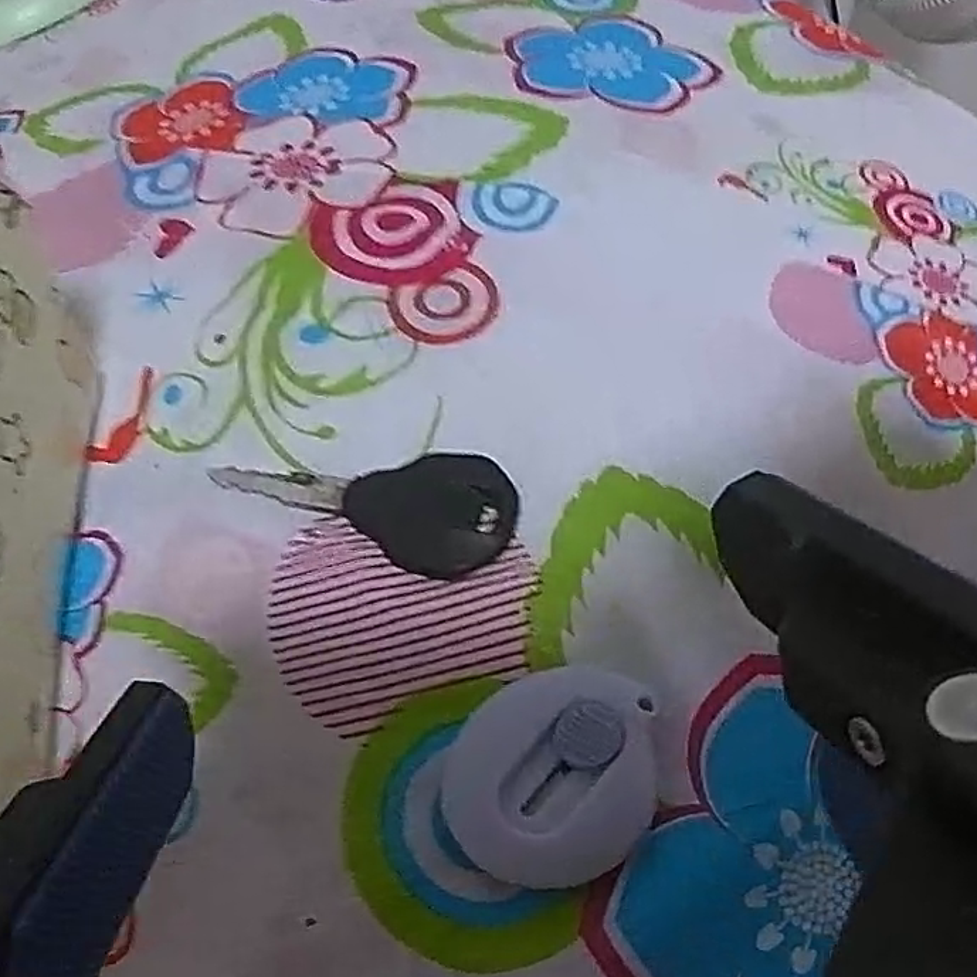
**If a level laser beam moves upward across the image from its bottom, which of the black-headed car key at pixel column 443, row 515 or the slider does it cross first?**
the slider

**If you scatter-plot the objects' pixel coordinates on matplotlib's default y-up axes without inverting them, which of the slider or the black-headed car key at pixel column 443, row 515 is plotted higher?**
the slider

